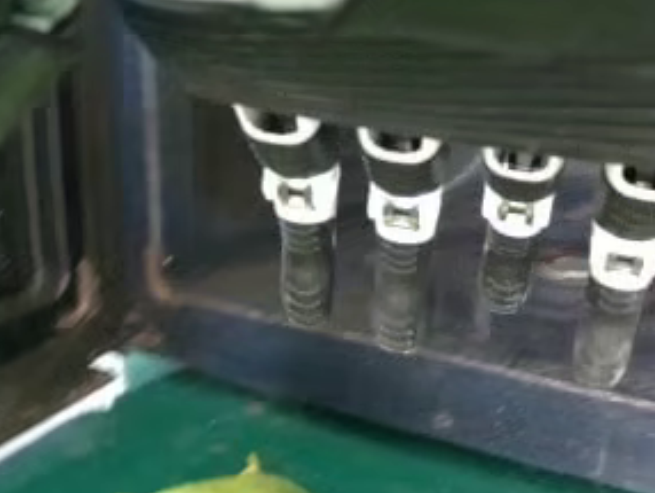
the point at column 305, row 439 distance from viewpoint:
13.2 in
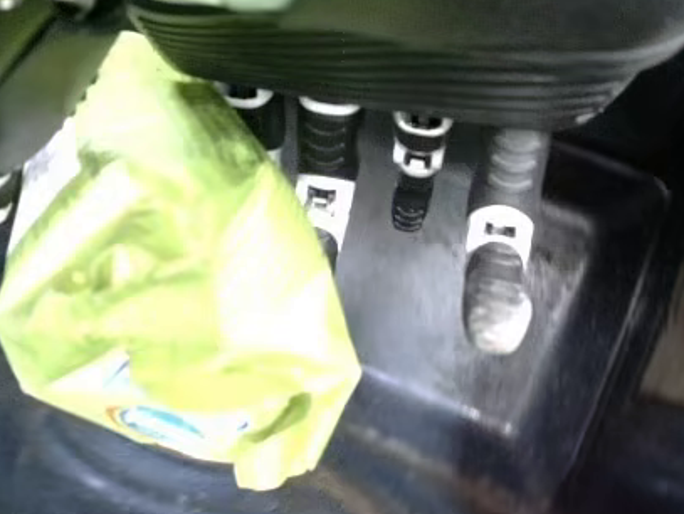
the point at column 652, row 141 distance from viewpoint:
10.2 in
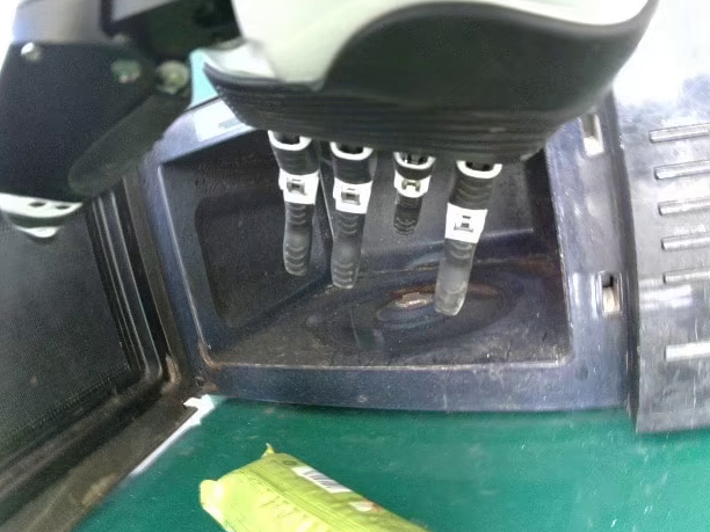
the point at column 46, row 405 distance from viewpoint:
9.3 in
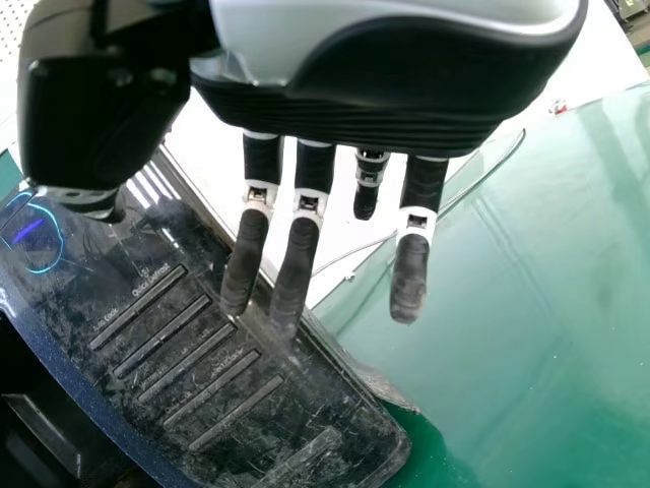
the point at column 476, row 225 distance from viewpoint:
18.6 in
